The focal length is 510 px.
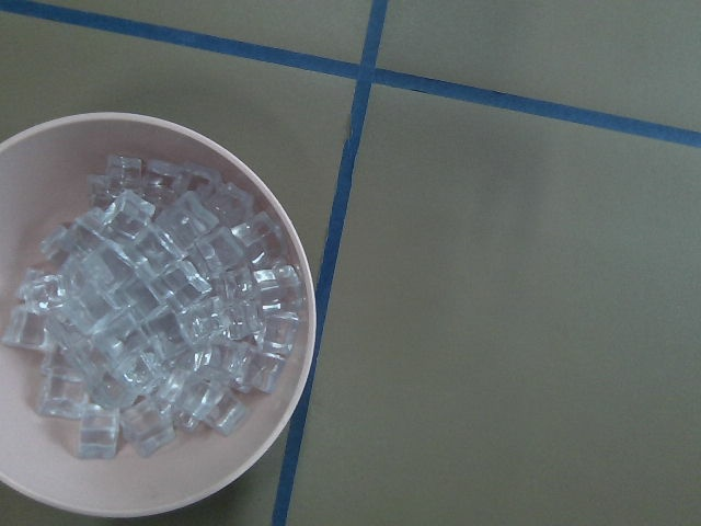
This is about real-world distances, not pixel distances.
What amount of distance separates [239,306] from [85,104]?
0.179 metres

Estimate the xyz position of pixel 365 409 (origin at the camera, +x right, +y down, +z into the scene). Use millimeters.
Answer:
(9, 102, 348)

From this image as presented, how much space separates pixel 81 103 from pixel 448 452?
0.343 meters

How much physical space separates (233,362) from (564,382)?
0.223m

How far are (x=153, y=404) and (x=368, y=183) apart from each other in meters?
0.192

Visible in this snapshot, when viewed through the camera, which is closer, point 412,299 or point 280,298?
point 280,298

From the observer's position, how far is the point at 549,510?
351 mm

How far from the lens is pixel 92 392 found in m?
0.296

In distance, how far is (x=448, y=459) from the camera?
34.9 centimetres

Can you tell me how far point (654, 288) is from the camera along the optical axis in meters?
0.346

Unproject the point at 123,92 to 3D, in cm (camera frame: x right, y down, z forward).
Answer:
(-15.3, -11.3, 33.8)

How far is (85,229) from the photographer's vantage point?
0.289 meters

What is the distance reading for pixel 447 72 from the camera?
339 millimetres

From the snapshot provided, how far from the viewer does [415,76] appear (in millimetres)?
339

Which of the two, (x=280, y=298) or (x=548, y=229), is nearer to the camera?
(x=280, y=298)

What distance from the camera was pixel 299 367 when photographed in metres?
0.265

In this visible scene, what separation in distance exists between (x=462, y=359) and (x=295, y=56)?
0.234m

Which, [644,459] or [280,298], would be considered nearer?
[280,298]

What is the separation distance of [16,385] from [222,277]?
13.7 centimetres

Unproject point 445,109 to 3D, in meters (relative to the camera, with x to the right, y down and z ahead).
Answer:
(0.063, -0.102, 0.340)

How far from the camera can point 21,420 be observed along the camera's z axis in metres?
0.285
